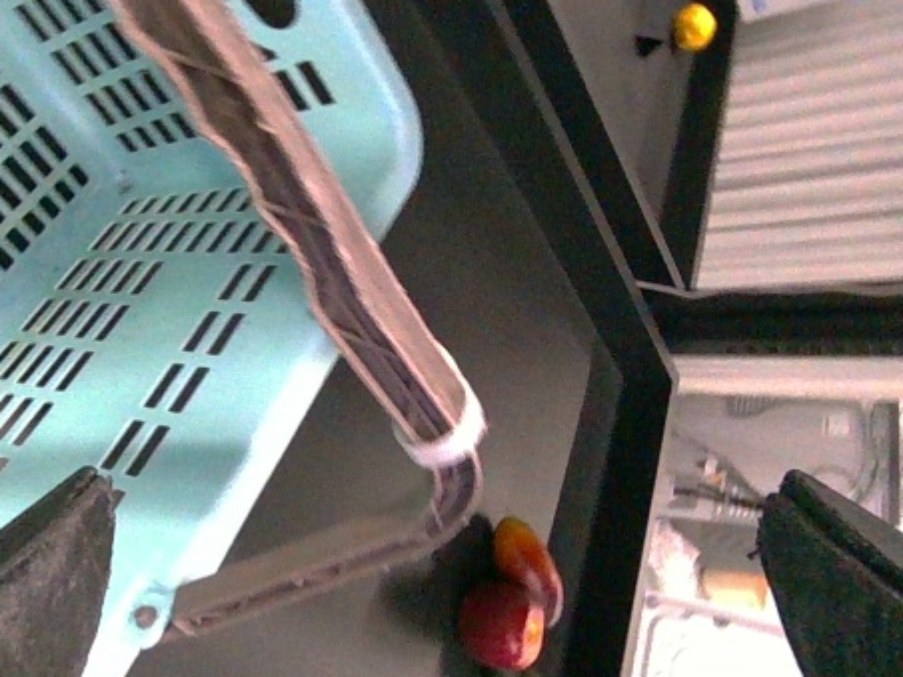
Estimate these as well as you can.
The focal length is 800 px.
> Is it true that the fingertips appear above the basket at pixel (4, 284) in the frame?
No.
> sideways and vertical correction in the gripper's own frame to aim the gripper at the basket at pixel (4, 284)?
Left 19.6 cm / down 12.2 cm.
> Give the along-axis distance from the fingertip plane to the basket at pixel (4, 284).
~29.7 cm.
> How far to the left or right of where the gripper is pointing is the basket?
Left 19.6 cm.
